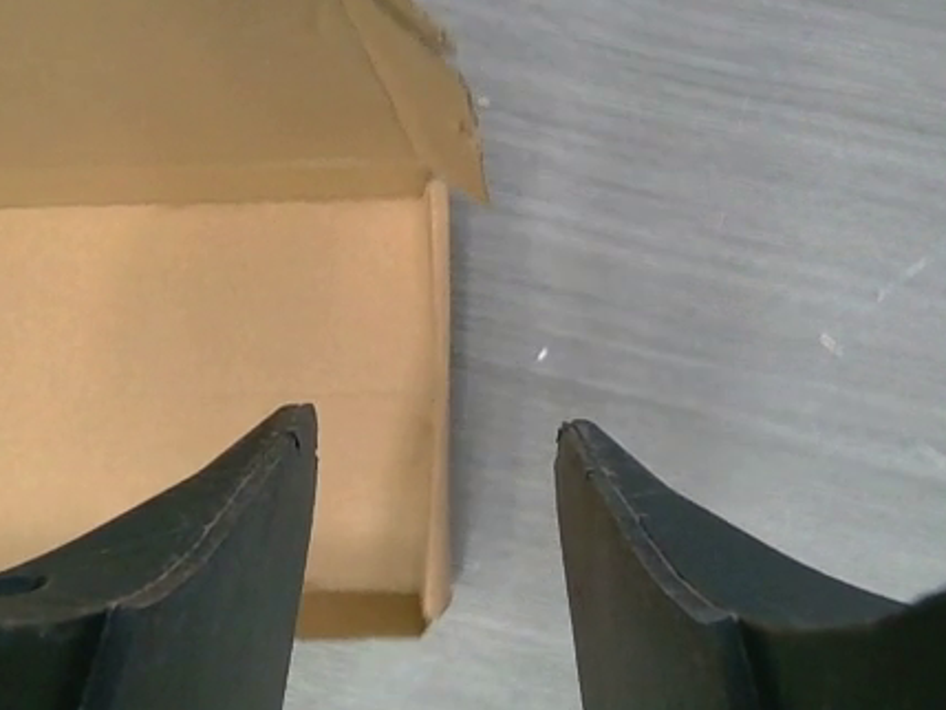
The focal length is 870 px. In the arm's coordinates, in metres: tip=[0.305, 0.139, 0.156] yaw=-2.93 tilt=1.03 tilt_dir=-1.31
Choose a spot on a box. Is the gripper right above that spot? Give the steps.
Box: pixel (129, 135)
Where the gripper would land: (470, 447)
Offset right in the image ≈ -0.088 m
Offset up in the image ≈ 0.080 m
Image right, in the arm's axes = (cos(yaw), sin(yaw)) = (cos(-2.93), sin(-2.93)) = (-0.978, -0.210)
Image up, in the arm's axes = (-sin(yaw), cos(yaw)) = (0.210, -0.978)
Move = offset right · image right + offset up · image up = -0.088 · (-0.978, -0.210) + 0.080 · (0.210, -0.978) = (0.103, -0.060) m
New position = tip + move = (0.305, 0.139) + (0.103, -0.060) = (0.408, 0.079) m
Distance to move = √(0.103² + (-0.060)²) = 0.119 m
Lined up (within 0.02 m)? 0.119 ≥ 0.02, so no
